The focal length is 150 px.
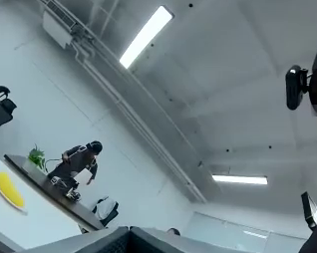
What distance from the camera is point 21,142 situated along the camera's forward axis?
2267 millimetres

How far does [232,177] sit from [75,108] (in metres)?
3.771

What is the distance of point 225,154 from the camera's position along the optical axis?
4.138m

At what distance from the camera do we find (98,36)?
325.7 cm

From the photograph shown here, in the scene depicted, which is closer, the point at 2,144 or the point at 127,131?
the point at 2,144

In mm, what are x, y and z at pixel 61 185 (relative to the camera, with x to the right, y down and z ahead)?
(-1103, 667, 1395)

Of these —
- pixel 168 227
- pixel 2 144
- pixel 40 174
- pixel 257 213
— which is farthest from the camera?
pixel 168 227

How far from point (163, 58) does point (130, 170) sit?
2713 mm

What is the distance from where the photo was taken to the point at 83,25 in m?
2.514

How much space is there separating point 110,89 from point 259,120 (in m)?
3.207

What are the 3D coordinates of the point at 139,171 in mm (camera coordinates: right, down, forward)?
(-449, 1154, 3685)

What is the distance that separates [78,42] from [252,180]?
462.7 cm

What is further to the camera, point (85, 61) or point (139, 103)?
point (139, 103)

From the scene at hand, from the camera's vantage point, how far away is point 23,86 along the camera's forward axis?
2.491 meters

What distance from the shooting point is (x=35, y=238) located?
0.280m

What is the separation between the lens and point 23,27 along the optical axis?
265.3cm

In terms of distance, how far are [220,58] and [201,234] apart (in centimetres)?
408.5

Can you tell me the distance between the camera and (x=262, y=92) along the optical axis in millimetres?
2675

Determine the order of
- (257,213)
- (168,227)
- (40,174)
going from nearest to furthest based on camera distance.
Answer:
(40,174)
(257,213)
(168,227)

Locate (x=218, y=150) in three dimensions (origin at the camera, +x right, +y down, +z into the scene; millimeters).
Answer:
(1720, 625, 4209)

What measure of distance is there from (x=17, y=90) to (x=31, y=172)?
268.4 centimetres

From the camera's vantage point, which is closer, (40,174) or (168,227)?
(40,174)

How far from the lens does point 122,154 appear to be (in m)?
3.532
